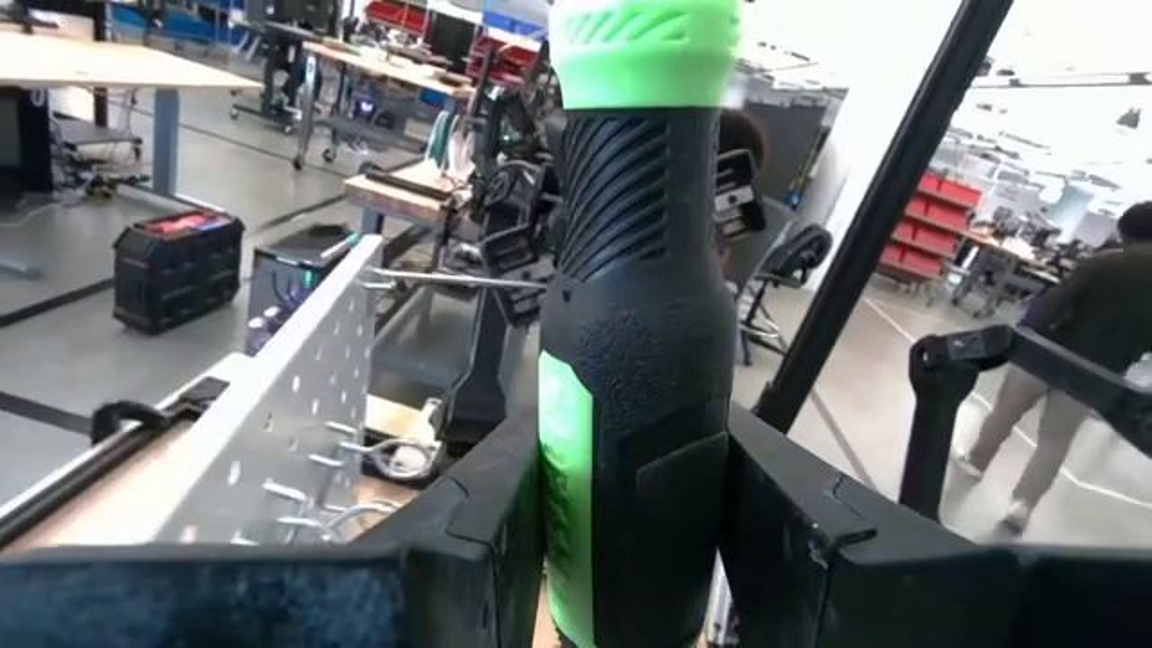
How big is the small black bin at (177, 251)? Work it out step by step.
Actual span ≈ 47.2 cm
Edges: (116, 272), (238, 272)
Span in the image = 238 − 116 = 122 px
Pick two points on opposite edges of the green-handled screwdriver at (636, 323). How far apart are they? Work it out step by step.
Actual span ≈ 2.7 cm
Edges: (541, 323), (733, 324)
Span in the image = √((733 − 541)² + (324 − 323)²) = 192 px
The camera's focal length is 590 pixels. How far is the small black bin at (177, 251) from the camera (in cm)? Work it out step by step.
Depth = focal length × actual span ÷ span in the image = 590 × 47.2 ÷ 122 = 228.3 cm
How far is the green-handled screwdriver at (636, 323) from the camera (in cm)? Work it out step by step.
Depth = focal length × actual span ÷ span in the image = 590 × 2.7 ÷ 192 = 8.3 cm
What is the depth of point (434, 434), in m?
0.871
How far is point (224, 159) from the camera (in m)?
4.103
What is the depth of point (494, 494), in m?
0.069
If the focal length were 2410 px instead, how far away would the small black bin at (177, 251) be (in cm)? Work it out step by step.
Depth = focal length × actual span ÷ span in the image = 2410 × 47.2 ÷ 122 = 932.4 cm
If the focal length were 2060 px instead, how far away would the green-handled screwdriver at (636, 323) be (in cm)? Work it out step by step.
Depth = focal length × actual span ÷ span in the image = 2060 × 2.7 ÷ 192 = 29.0 cm
